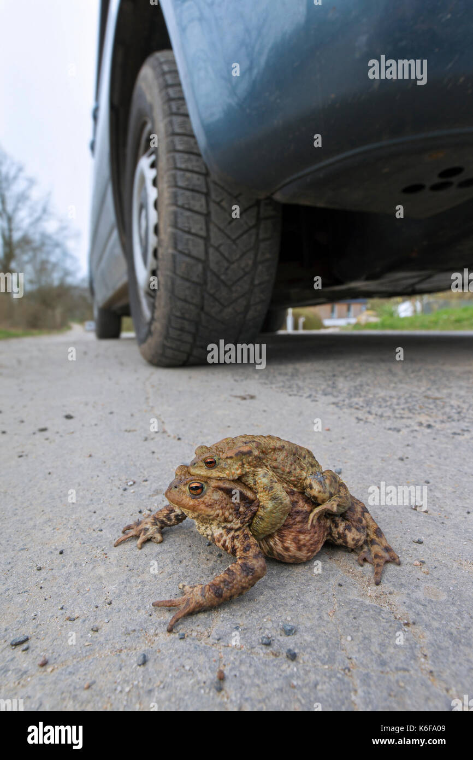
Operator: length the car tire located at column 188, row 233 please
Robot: About 570 mm.
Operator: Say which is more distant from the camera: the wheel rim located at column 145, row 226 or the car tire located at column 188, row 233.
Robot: I'd go with the wheel rim.
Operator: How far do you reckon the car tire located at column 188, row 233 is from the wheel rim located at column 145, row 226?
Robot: They're about 235 mm apart.
